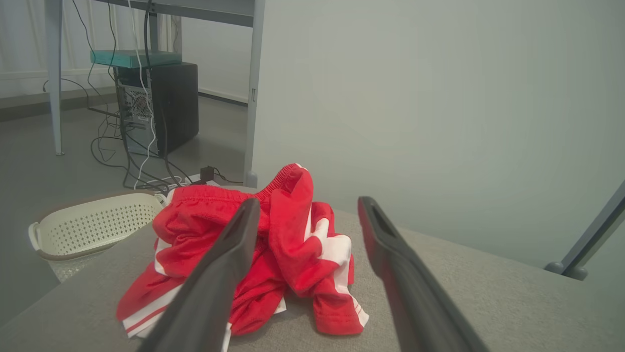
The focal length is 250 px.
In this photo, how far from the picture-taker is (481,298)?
304 millimetres

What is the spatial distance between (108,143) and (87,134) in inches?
8.51

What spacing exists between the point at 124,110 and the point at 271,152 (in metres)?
0.986

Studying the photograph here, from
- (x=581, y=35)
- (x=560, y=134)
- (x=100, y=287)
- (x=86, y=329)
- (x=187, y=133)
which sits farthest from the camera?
(x=187, y=133)

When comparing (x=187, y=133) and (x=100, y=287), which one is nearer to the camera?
(x=100, y=287)

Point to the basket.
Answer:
(92, 226)

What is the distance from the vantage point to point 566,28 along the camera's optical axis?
481mm

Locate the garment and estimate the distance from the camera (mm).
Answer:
(297, 245), 227 mm

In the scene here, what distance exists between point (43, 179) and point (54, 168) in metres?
0.113

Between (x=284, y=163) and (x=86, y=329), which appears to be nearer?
(x=86, y=329)

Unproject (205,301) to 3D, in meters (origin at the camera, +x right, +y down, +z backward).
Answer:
(-0.027, 0.032, -0.061)

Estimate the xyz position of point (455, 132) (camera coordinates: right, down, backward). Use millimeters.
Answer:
(355, -109, -613)

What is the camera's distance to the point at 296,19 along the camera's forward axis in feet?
2.034

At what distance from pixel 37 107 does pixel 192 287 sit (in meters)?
2.601

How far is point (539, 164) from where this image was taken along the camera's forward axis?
0.586 m

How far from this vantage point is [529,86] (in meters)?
0.537

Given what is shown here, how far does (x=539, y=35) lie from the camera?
50.0 centimetres

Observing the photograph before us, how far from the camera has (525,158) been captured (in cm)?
59.0

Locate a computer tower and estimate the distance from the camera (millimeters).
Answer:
(162, 105), 1255 millimeters

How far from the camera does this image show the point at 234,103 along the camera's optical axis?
2.880 metres
